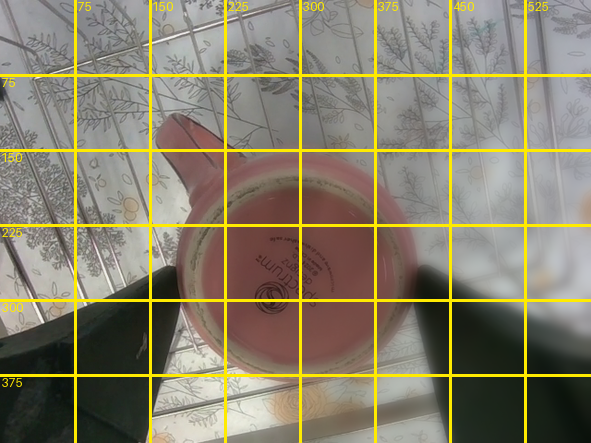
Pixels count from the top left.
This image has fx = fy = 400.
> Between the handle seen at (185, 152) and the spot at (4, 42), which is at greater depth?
spot at (4, 42)
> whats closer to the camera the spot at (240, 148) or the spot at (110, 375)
spot at (110, 375)
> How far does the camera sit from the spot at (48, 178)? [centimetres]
27.7
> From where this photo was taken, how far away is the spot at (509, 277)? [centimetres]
28.5
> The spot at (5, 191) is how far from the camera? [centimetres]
27.9
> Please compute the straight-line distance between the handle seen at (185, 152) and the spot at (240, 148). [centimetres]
9.8
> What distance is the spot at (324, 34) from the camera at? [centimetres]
25.4
